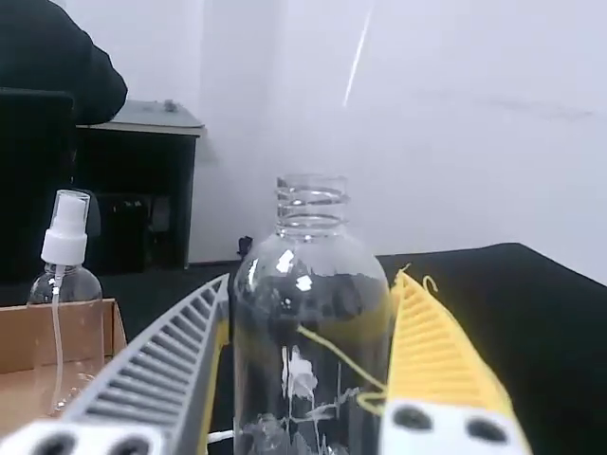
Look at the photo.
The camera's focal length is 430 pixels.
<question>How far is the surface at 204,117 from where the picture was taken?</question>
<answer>That's 1594 mm.</answer>
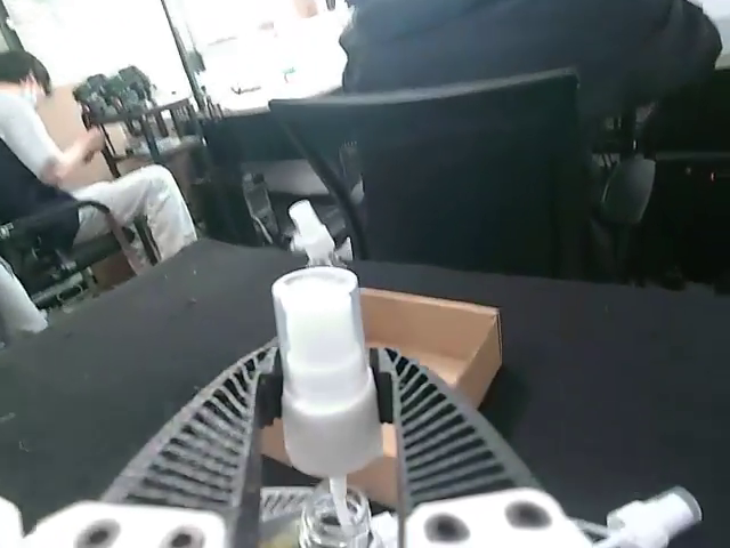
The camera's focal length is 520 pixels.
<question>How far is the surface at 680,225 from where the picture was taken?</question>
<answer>That's 1338 mm.</answer>
